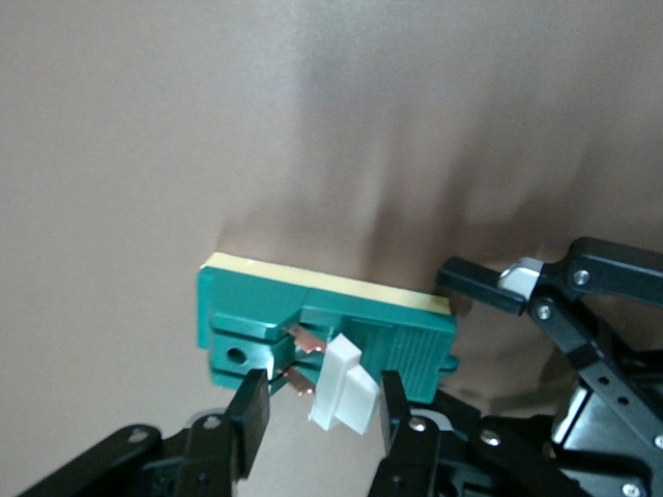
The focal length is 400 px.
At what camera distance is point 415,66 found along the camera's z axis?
0.158m

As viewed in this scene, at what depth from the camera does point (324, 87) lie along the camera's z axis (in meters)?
0.166

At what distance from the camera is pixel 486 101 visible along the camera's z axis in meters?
0.160

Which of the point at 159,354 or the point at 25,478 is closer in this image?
the point at 159,354

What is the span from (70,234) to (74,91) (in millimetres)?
73

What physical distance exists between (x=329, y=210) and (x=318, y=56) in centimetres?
6.5

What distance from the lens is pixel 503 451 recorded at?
10.0cm

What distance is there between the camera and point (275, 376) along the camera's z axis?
173 millimetres

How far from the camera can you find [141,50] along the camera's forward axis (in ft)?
0.557

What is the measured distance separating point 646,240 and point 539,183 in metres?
0.054

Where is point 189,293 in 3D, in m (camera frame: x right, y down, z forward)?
(-0.078, 0.023, 0.214)

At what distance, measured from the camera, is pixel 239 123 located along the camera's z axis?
0.578ft

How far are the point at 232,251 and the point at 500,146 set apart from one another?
0.132 metres

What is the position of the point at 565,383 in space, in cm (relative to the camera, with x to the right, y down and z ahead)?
(11.8, 6.9, 20.4)

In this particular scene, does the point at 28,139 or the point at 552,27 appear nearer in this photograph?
the point at 552,27

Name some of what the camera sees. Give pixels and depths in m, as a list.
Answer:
- load switch (320, 327): 0.176 m

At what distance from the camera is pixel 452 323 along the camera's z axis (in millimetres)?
176

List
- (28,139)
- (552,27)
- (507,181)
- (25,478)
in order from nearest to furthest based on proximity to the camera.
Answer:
(552,27)
(507,181)
(28,139)
(25,478)
